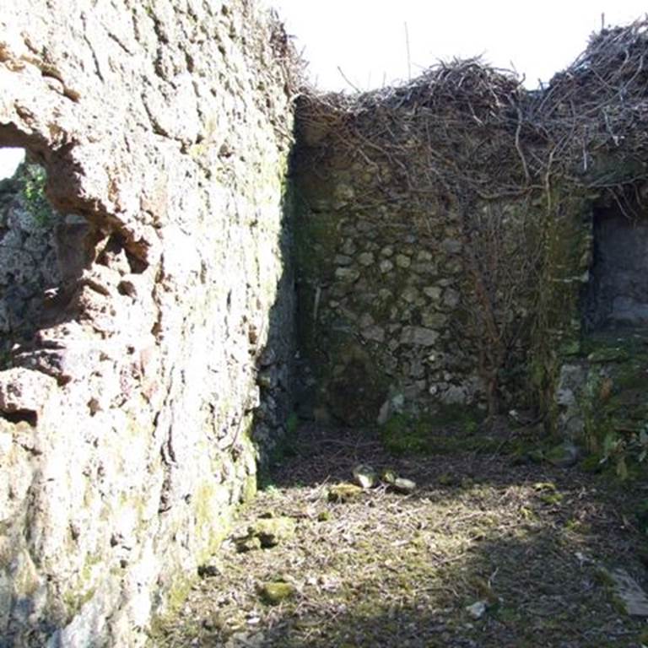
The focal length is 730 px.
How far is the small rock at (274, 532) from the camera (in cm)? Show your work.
Endpoints: (248, 529), (294, 529)
Actual size: about 22.8 cm
Size in the image = 294 - 248 = 46 px
Distance from the camera = focal length * actual size / size in the image = 730 * 22.8 / 46 = 361.8 cm
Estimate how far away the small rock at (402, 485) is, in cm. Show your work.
Endpoints: (390, 483), (416, 488)
Actual size: about 15.4 cm
Size in the image = sqrt((416 - 390)^2 + (488 - 483)^2) = 26 px
Distance from the camera = focal length * actual size / size in the image = 730 * 15.4 / 26 = 432.4 cm
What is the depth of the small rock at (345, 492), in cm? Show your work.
Endpoints: (327, 492), (363, 492)
Actual size: about 20.2 cm
Size in the image = 363 - 327 = 36 px
Distance from the camera = focal length * actual size / size in the image = 730 * 20.2 / 36 = 409.6 cm
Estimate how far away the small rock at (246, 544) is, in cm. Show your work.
Endpoints: (235, 546), (260, 542)
Actual size: about 12.3 cm
Size in the image = sqrt((260 - 235)^2 + (546 - 542)^2) = 25 px
Distance from the camera = focal length * actual size / size in the image = 730 * 12.3 / 25 = 359.2 cm
